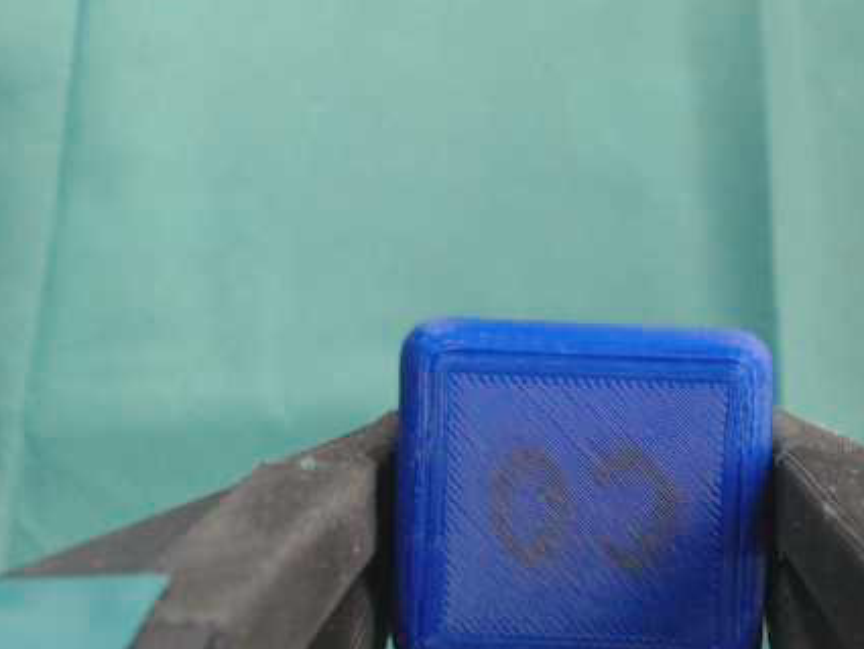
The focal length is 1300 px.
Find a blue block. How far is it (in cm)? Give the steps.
Pixel: (584, 466)
Opposite edges: (398, 494), (762, 508)
Apparent size = sqrt((762 - 398)^2 + (508 - 494)^2) = 364 px
Physical size ≈ 4.1 cm
Distance = focal length * physical size / apparent size = 1300 * 4.1 / 364 = 14.6 cm
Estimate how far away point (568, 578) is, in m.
0.14
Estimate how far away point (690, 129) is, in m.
0.44
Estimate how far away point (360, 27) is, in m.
0.45
